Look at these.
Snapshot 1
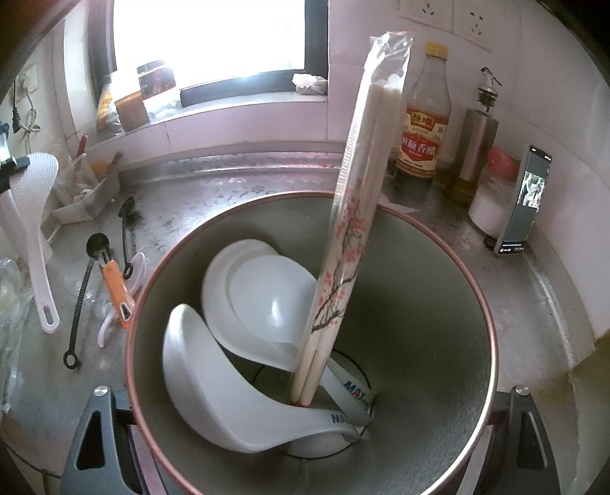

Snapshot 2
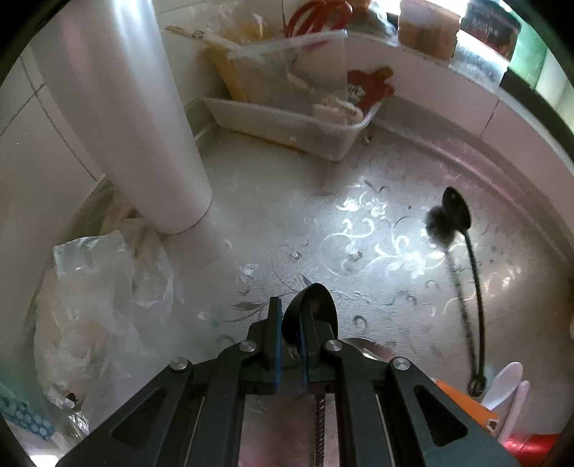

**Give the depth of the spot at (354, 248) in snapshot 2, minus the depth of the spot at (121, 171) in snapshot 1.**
-7.3 in

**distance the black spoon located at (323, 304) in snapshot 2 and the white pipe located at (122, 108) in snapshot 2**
6.7 in

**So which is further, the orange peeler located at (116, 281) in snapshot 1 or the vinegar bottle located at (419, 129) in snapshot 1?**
the vinegar bottle

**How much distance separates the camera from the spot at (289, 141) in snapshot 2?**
8.9 in

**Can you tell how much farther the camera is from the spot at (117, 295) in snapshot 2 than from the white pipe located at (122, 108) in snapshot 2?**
1.3 in

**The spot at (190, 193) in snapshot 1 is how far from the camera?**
13.4 in

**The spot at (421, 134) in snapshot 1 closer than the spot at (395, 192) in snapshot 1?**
yes

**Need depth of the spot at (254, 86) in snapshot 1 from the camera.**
13.7 in

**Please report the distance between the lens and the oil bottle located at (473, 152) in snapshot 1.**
10.3 in

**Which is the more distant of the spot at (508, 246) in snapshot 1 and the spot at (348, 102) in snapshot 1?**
the spot at (348, 102) in snapshot 1

